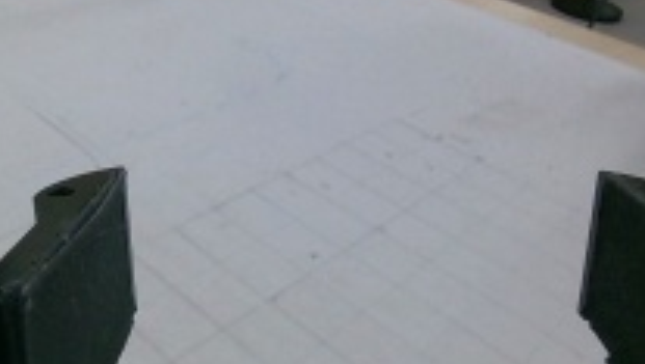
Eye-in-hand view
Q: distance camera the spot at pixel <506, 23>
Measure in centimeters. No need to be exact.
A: Roughly 48cm.
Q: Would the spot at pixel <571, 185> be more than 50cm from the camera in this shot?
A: Nope.
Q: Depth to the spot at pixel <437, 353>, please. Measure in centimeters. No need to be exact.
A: Roughly 21cm.
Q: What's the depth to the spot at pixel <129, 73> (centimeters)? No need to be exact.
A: Roughly 34cm.
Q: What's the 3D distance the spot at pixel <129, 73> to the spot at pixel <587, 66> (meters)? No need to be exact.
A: Roughly 0.28m.
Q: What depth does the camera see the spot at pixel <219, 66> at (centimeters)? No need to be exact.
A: Roughly 36cm.
